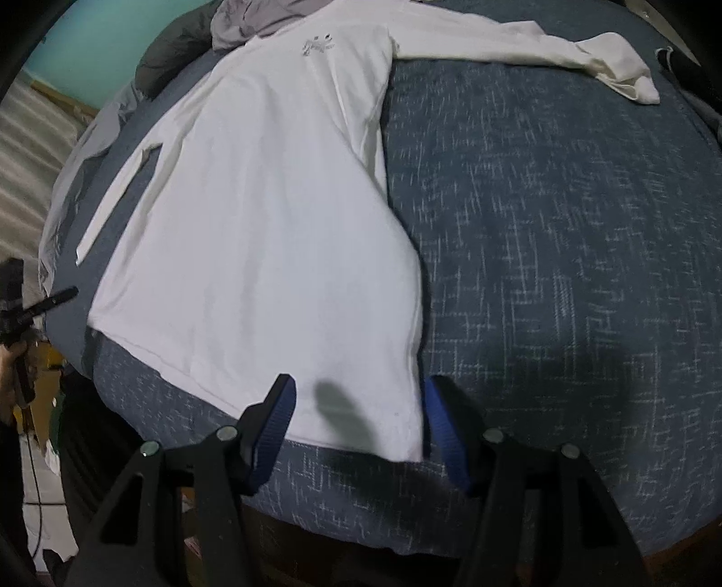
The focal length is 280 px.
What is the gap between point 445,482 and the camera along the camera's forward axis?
0.360 feet

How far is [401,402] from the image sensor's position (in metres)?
0.126

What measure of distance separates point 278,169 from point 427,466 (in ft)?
0.752

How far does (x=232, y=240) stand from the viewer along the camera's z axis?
0.195 metres

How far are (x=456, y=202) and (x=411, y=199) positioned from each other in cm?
2.8

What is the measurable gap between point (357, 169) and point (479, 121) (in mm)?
100

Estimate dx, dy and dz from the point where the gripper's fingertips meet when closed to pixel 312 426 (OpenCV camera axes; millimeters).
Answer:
(-26, 24, 10)

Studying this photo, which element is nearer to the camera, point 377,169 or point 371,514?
point 371,514

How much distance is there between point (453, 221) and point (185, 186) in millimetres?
298

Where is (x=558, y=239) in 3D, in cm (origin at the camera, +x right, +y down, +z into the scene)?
(10.4, -3.8, 11.5)

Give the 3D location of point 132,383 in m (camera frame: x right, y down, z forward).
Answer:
(-0.243, 0.075, 0.217)

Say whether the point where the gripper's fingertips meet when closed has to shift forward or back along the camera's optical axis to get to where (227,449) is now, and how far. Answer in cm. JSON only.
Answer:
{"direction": "back", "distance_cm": 6.1}

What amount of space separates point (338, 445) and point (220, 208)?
21.3cm

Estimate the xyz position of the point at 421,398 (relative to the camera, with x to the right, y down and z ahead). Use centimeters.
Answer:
(2.9, 4.0, 12.4)

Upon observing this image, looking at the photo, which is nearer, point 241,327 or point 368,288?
point 368,288

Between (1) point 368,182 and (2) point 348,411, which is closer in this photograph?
(2) point 348,411

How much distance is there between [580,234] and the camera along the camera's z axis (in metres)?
0.111

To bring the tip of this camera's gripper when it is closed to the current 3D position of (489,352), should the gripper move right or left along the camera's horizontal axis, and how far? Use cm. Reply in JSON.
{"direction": "right", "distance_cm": 5.8}

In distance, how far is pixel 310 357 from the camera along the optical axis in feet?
0.488

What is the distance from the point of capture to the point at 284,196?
0.187 metres

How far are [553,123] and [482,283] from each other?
0.148m

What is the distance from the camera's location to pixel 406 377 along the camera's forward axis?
0.128 m

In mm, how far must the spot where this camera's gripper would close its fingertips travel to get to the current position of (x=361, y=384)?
6

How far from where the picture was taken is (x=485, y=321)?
12.1cm

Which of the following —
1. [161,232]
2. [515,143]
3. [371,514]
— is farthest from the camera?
[161,232]

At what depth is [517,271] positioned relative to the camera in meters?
0.121

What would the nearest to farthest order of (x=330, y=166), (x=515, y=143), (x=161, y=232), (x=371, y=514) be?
(x=371, y=514) < (x=515, y=143) < (x=330, y=166) < (x=161, y=232)
